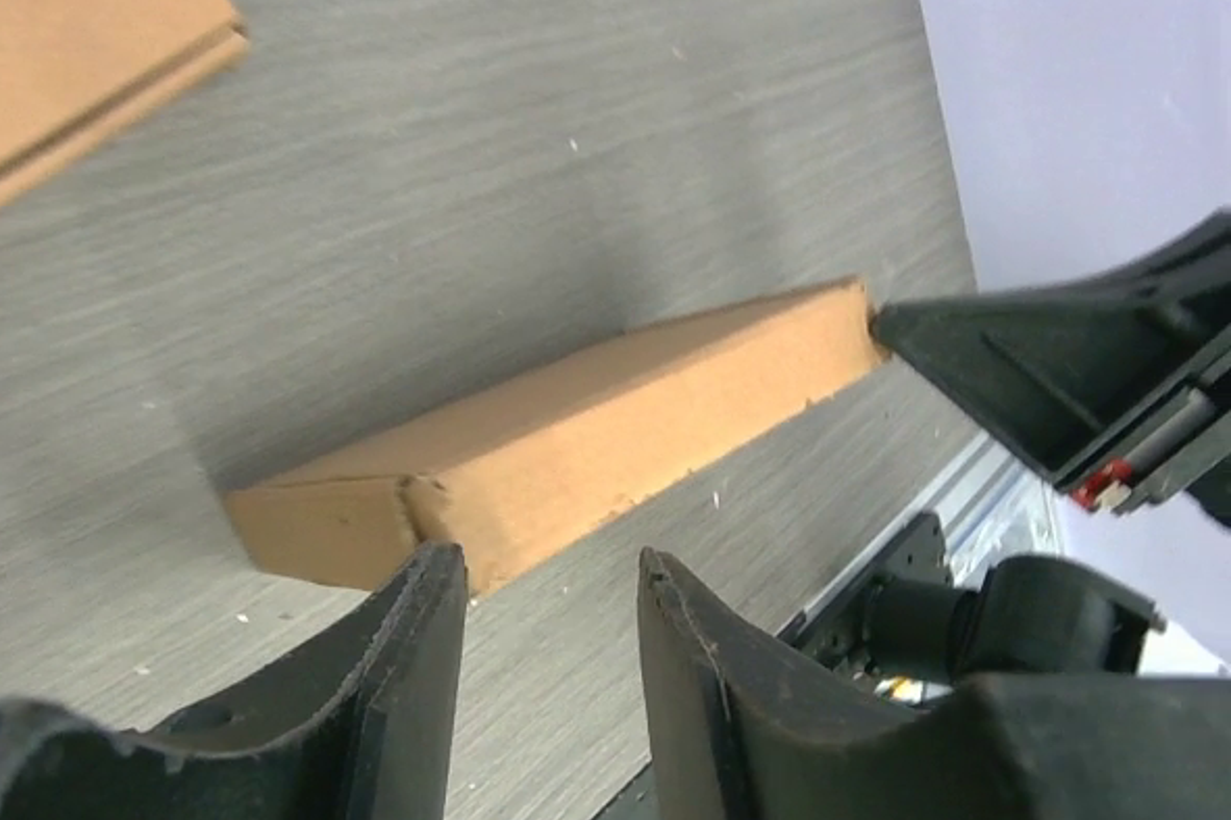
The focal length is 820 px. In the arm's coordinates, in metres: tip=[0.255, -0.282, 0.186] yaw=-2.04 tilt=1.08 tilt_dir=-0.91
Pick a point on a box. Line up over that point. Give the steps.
Box: at (519, 467)
Where the gripper would land: (339, 540)
Gap right in the picture ≈ 0.020 m
Gap up in the picture ≈ 0.019 m
Picture right, in the arm's axes = (cos(yaw), sin(yaw)) = (cos(-2.04), sin(-2.04)) = (-0.452, -0.892)
Picture up, in the arm's axes = (-sin(yaw), cos(yaw)) = (0.892, -0.452)
Move = gap right * picture right + gap up * picture up = 0.020 * (-0.452, -0.892) + 0.019 * (0.892, -0.452) = (0.008, -0.026) m
Target = tip + move = (0.255, -0.282) + (0.008, -0.026) = (0.263, -0.308) m
Length of the move = sqrt(0.008^2 + (-0.026)^2) = 0.027 m
Lined up to begin with (within 0.02 m)? 0.027 >= 0.02, so no
